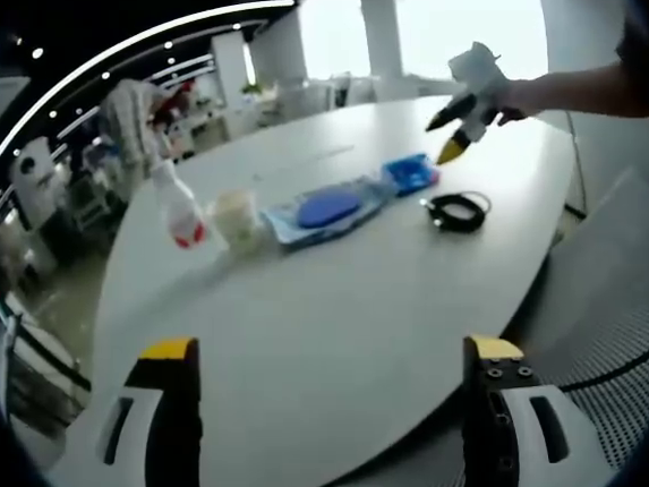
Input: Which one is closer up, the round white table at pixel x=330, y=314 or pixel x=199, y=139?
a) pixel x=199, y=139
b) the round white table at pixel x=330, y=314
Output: b)
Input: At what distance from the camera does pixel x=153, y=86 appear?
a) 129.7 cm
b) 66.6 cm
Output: a)
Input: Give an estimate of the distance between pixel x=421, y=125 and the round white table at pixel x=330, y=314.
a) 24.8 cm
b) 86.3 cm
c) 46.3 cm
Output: b)
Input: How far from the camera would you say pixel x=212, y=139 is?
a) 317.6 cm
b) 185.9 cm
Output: a)
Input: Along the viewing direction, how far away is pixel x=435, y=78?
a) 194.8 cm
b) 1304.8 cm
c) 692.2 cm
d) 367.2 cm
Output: a)
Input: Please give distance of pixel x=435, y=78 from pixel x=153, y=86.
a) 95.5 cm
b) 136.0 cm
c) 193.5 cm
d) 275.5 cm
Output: d)
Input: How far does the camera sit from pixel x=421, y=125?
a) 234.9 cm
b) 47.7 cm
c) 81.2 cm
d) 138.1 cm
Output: c)
